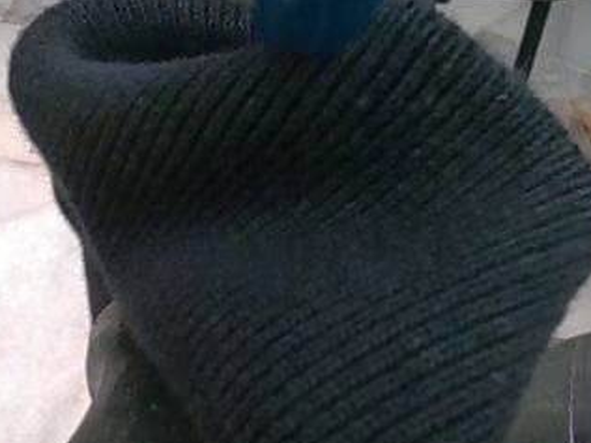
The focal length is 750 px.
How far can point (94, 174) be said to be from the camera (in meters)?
0.065

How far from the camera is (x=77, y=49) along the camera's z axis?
7.5 cm

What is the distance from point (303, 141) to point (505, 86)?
0.060 feet

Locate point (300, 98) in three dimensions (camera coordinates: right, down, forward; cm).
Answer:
(0.0, -1.0, 6.2)

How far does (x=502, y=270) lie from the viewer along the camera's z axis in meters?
0.060

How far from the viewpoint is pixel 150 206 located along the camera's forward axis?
2.52 inches

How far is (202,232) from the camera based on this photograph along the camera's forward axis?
0.063 m

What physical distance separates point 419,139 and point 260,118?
0.043ft

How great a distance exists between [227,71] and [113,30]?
0.022m

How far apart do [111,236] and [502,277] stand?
0.033m

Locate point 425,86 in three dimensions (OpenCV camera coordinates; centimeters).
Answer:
(1.0, -1.1, 6.4)

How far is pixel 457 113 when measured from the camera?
6.4 centimetres

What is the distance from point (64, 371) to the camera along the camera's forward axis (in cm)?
81.8

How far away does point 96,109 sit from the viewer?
0.209 feet

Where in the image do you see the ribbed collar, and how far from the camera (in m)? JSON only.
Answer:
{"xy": [339, 273], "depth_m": 0.060}
